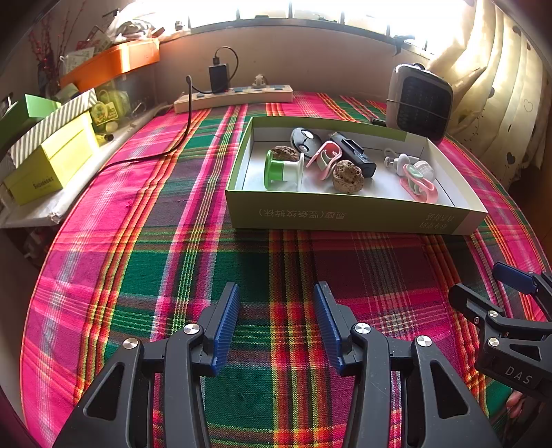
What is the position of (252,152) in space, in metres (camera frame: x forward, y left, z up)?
(0.228, 0.026, 0.093)

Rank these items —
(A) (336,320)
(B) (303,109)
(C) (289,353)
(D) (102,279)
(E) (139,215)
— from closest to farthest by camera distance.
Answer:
(A) (336,320), (C) (289,353), (D) (102,279), (E) (139,215), (B) (303,109)

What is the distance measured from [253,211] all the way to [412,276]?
0.410 feet

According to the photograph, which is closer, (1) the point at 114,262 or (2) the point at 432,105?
(1) the point at 114,262

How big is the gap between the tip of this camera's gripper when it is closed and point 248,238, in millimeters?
44

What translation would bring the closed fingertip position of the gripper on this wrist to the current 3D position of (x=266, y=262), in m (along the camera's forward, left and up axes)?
(0.011, 0.006, 0.016)

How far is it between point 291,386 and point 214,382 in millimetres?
42

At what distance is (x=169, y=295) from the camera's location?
12.4cm

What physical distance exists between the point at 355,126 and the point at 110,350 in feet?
1.048

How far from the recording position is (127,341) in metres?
0.062

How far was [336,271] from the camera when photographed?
13.6cm

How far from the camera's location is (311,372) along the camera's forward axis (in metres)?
0.096

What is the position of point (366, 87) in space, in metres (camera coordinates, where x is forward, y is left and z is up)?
(0.456, -0.257, 0.418)

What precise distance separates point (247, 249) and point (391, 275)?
4.11 inches

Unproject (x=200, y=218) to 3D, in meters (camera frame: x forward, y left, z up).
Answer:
(0.167, 0.062, 0.013)

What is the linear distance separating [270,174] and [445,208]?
0.146 m

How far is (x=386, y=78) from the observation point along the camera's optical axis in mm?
424

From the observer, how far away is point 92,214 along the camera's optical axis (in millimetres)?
174

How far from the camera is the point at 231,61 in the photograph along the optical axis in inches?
16.61

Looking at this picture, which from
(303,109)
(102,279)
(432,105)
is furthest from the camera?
(303,109)

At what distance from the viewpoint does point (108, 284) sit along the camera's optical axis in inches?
4.92

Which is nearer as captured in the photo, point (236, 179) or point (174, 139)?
point (236, 179)

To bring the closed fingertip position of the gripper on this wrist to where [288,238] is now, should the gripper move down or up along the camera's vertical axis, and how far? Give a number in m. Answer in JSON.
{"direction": "up", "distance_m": 0.032}

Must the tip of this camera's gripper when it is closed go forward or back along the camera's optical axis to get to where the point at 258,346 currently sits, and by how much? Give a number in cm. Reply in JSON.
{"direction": "back", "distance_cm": 2.4}

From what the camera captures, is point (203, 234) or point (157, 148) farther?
point (157, 148)

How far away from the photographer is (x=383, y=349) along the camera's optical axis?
63 millimetres

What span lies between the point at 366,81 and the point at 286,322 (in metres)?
0.632
